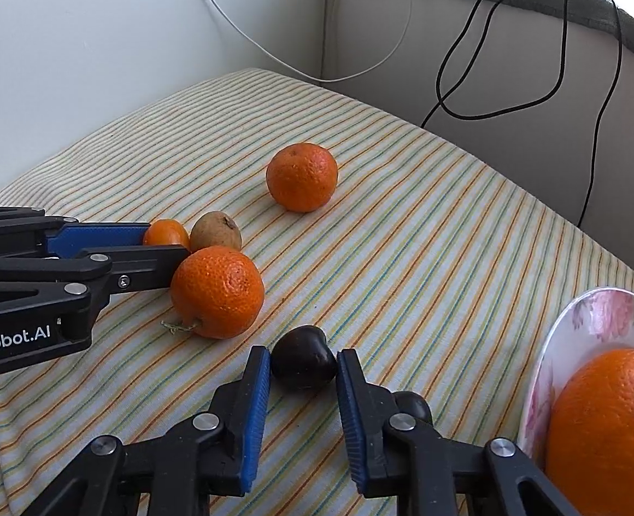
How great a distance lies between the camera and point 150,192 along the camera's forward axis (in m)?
0.19

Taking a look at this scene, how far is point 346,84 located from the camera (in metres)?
0.43

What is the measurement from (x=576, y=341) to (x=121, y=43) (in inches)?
15.07

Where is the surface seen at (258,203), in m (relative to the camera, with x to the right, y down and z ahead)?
(-0.033, -0.031, 0.187)

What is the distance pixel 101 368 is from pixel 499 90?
1.319ft

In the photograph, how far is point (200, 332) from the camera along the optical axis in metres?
0.12

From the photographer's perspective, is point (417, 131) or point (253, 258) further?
point (417, 131)

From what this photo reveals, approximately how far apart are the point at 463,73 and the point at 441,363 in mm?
316

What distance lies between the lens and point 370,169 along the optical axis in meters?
0.21

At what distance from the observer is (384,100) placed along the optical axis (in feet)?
1.30

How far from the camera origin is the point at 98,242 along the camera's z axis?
134mm

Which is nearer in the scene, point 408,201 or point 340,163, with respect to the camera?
point 408,201

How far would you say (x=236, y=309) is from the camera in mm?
119

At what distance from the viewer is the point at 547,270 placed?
0.17 m

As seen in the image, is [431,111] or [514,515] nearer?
[514,515]

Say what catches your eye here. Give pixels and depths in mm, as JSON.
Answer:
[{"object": "dark plum", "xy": [303, 358], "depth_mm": 113}, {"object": "floral plate", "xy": [587, 322], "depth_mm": 115}]

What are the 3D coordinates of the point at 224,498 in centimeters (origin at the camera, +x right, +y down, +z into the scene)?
(-3.0, 8.1, 8.9)

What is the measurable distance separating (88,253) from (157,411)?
0.06 meters
